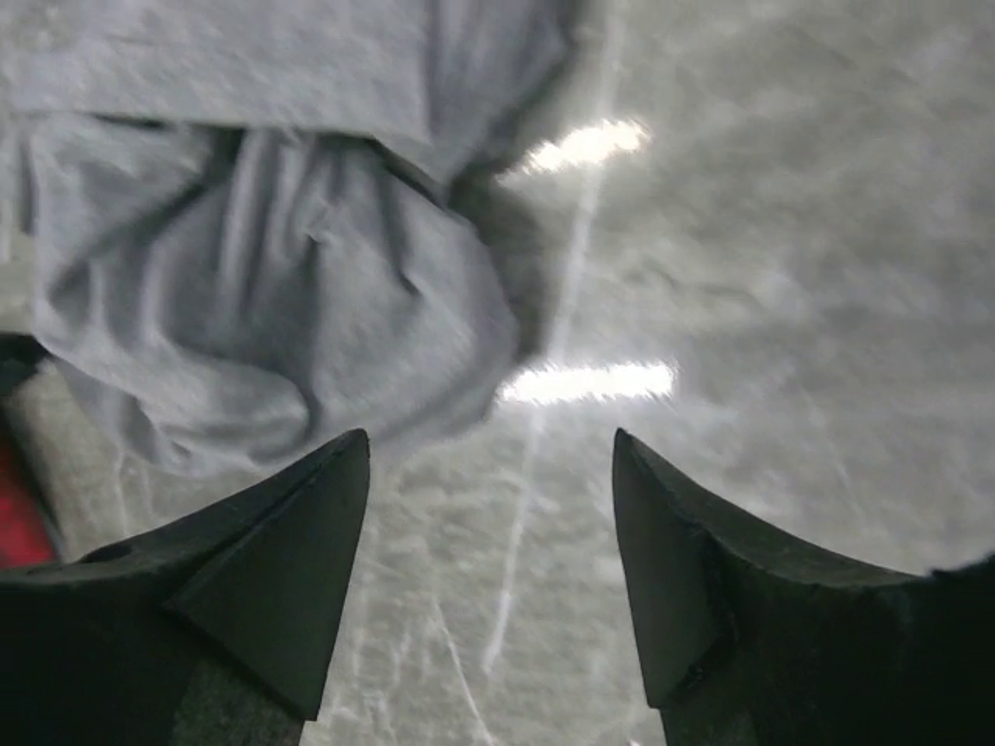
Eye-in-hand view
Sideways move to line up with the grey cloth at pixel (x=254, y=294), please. Left: 7.9 centimeters
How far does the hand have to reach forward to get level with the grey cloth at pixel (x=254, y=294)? 6.5 centimeters
